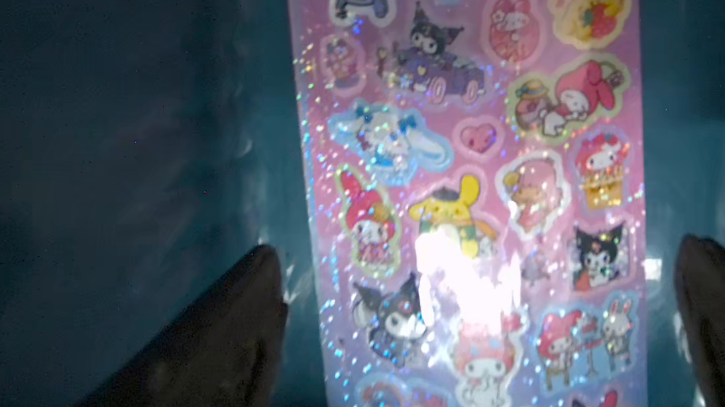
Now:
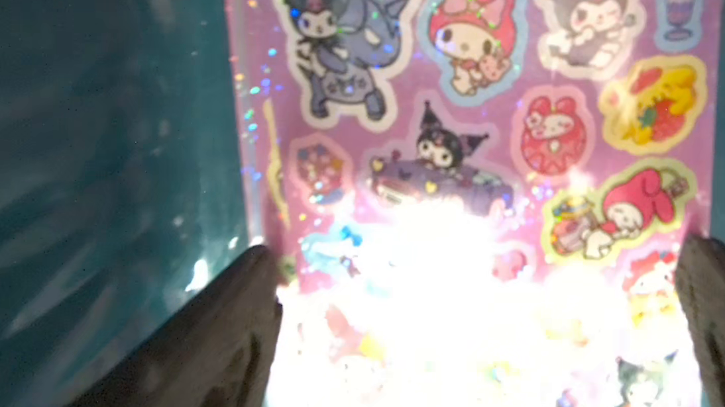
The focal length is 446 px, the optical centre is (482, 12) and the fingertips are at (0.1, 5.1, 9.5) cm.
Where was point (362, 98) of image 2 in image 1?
[371, 1]
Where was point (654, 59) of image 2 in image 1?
out of view
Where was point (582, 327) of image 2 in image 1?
[544, 196]
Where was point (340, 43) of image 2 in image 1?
out of view
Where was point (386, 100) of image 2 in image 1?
[388, 1]
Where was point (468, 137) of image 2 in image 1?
[449, 30]
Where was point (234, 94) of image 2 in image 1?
[288, 4]
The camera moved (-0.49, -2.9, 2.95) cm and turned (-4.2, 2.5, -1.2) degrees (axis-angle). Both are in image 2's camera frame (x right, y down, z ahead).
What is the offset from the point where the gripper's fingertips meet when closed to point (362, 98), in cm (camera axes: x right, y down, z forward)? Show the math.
Same point in image 1: (371, 1)
Lens distortion: small
With the camera's turn undone = (371, 1) rotated by (4.2, -2.5, 1.2) degrees = (350, -35)
Parallax in y = -35 - 98 = -133 px
Pixels from centre = -35 - 12 = -47 px
Depth = (focal length * move down - pixels from centre * move ahead) / parallax = (446 * (-2.9) - (-47) * 2.95) / (-133) = (-1293.4 - (-138.65)) / (-133) = -1154.75 / (-133) = 8.7 cm
Right of the camera = (x - centre x) * depth / focal length = (362 - 482) * 8.7 / 446 = -2.3 cm
Down from the camera = (y - centre y) * depth / focal length = (98 - 12) * 8.7 / 446 = 1.7 cm
Offset = (right, down, depth) - fingertips = (-2.3, 1.7, 8.7) - (0.1, 5.1, 9.5) = (-2.4, -3.4, -0.8) cm
Is that point where the fingertips would close? no
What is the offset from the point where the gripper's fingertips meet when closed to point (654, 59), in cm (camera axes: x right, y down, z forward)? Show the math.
Same point in image 1: out of view, so can't triangulate
Depth ~ 8.0 cm
Right of the camera = (x - centre x) * depth / focal length = (654 - 482) * 8.0 / 446 = 3.1 cm
Down from the camera = (y - centre y) * depth / focal length = (59 - 12) * 8.0 / 446 = 0.8 cm
Offset = (right, down, depth) - fingertips = (3.1, 0.8, 8.0) - (0.1, 5.1, 9.5) = (3.0, -4.3, -1.5) cm
Is that point where the fingertips would close? no
